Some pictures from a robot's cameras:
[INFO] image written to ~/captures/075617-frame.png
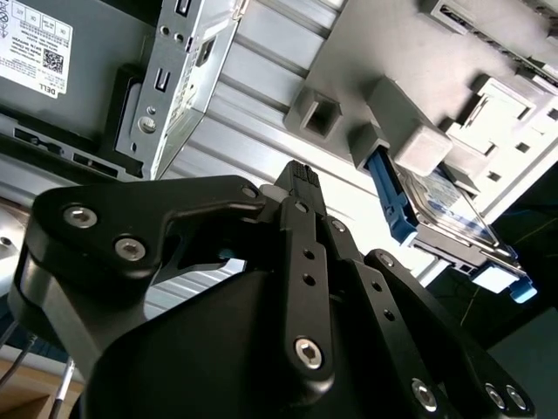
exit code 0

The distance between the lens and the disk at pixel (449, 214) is twenty-seven centimetres.
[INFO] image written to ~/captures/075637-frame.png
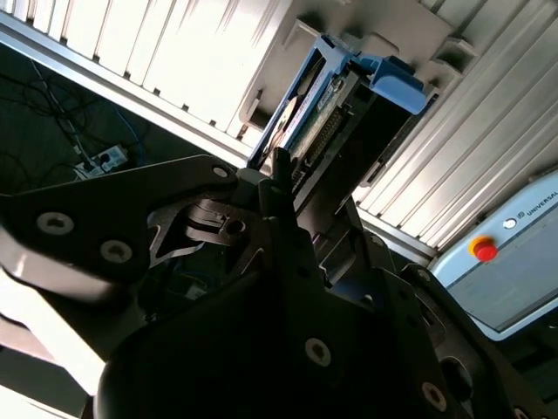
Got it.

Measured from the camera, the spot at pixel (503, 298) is fifty-seven centimetres away.
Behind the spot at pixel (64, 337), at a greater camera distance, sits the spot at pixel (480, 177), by forty-three centimetres.
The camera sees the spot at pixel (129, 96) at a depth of forty-four centimetres.
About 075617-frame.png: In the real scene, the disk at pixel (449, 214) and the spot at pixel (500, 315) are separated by one hundred seventy-six centimetres, point to point.
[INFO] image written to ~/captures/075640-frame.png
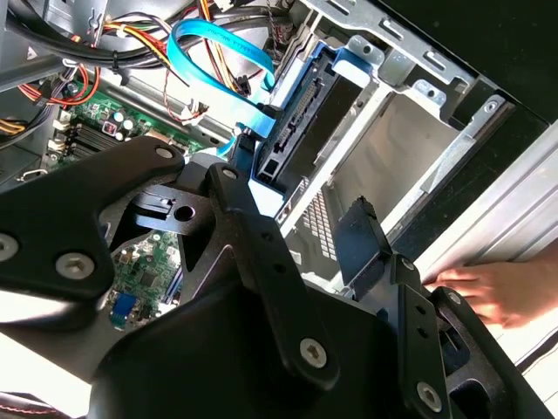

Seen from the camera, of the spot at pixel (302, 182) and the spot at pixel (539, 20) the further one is the spot at pixel (302, 182).
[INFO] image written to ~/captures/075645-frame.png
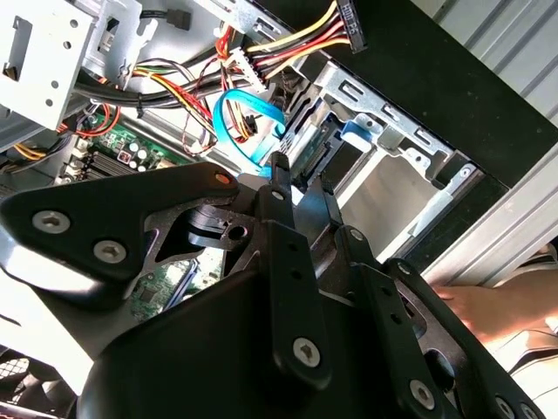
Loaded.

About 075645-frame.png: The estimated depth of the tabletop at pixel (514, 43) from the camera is thirty-one centimetres.
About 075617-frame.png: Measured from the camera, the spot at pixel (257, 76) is thirty-four centimetres away.
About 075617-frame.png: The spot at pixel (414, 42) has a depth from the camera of thirty-one centimetres.
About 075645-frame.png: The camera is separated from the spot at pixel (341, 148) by nineteen centimetres.
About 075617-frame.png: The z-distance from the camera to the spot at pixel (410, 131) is twenty-one centimetres.
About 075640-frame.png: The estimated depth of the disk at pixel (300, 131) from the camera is seventeen centimetres.
